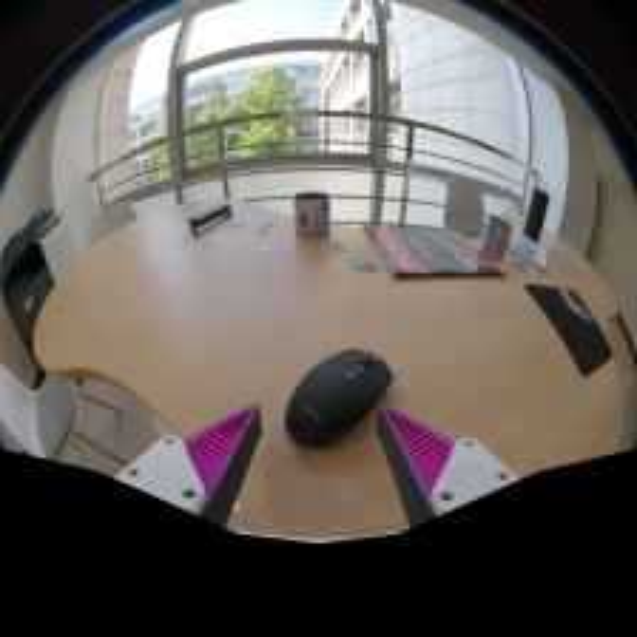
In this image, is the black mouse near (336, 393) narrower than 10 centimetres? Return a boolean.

True

